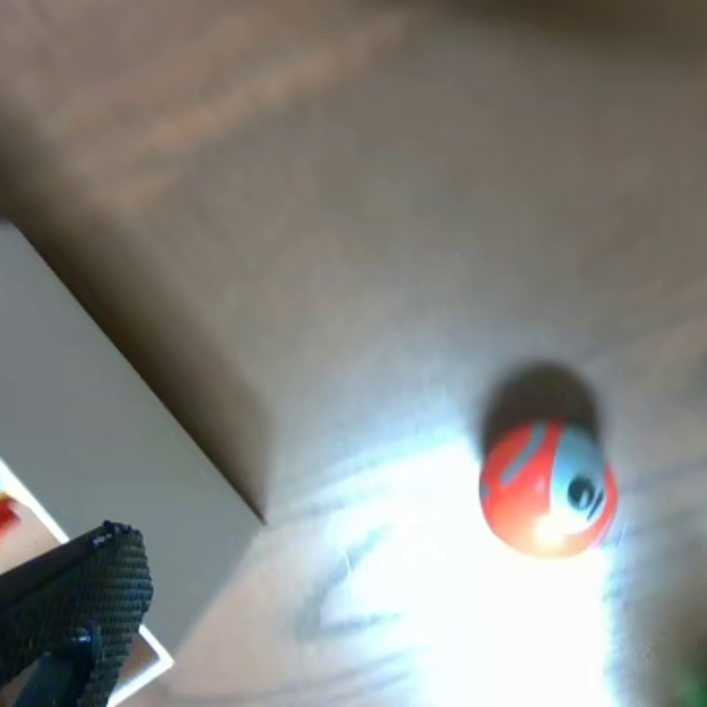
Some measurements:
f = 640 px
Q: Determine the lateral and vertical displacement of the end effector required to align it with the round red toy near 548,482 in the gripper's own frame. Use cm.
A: 4.2 centimeters right; 8.1 centimeters down
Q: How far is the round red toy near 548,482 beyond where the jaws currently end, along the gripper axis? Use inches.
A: Around 5.4 inches
